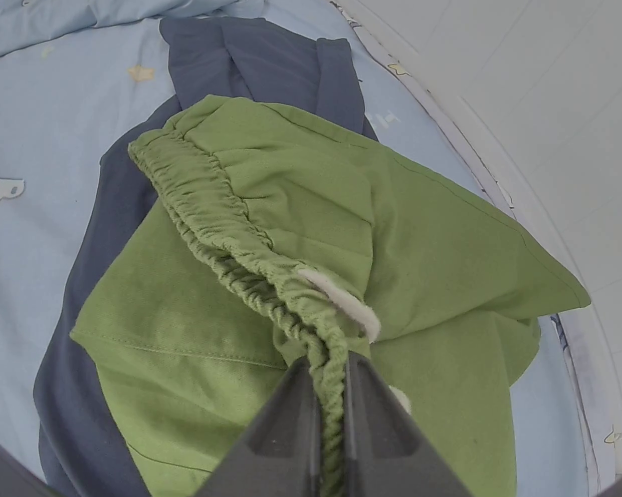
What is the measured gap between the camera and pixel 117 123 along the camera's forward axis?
0.644ft

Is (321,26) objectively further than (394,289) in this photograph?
Yes

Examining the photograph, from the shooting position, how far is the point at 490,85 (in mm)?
271

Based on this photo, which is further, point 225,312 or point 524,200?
point 524,200

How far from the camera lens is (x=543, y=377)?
0.19 m

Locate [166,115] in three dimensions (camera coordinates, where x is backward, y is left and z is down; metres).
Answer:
(-0.204, 0.136, -0.120)

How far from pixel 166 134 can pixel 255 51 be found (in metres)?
0.24

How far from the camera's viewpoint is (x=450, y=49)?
309 mm

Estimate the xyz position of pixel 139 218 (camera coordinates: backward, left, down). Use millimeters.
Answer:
(-159, 118, -19)

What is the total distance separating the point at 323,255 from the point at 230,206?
0.05 m

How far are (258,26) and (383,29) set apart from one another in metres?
0.32

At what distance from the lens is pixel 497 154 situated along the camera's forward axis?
0.960 feet

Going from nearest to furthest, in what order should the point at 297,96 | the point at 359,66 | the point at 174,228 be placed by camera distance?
the point at 174,228 → the point at 297,96 → the point at 359,66

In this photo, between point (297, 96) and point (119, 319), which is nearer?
point (119, 319)

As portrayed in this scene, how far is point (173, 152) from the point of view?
12.3 cm

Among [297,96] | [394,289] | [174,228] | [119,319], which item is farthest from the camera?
[297,96]

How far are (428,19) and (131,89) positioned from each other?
1.566 feet

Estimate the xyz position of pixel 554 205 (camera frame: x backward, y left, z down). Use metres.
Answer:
(-0.234, -0.295, -0.045)

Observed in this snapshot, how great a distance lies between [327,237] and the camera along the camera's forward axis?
0.12 metres

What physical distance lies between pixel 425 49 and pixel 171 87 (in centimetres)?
41.9

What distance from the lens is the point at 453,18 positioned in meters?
0.28

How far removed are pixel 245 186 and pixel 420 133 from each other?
0.29 metres

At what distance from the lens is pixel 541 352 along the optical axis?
20.5 cm
